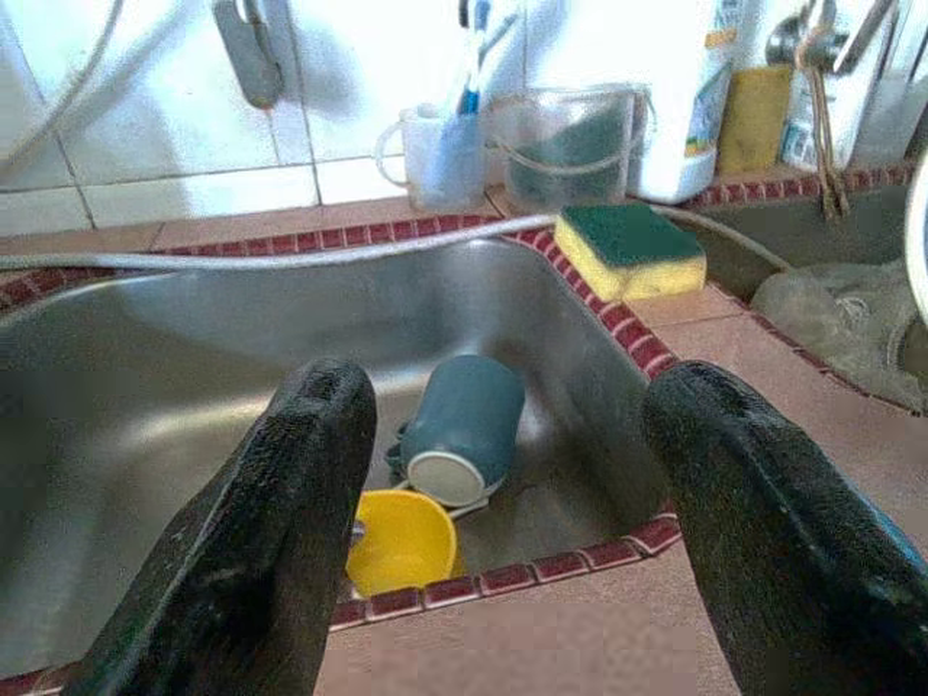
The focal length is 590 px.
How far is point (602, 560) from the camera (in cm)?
20.7
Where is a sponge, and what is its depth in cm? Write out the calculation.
Pixel: (630, 245)
Opposite edges: (565, 256), (701, 247)
Span in the image = sqrt((701 - 565)^2 + (256 - 247)^2) = 136 px
Actual span ≈ 8.8 cm
Distance from the camera = focal length * actual span / span in the image = 590 * 8.8 / 136 = 38.2 cm
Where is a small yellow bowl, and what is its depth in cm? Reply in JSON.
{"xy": [400, 540], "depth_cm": 36.3}
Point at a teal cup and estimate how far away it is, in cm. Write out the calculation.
Pixel: (466, 431)
Opposite edges: (419, 406), (514, 456)
Span in the image = sqrt((514 - 419)^2 + (456 - 406)^2) = 107 px
Actual span ≈ 7.7 cm
Distance from the camera = focal length * actual span / span in the image = 590 * 7.7 / 107 = 42.5 cm
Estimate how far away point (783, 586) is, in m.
0.065
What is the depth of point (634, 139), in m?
0.485
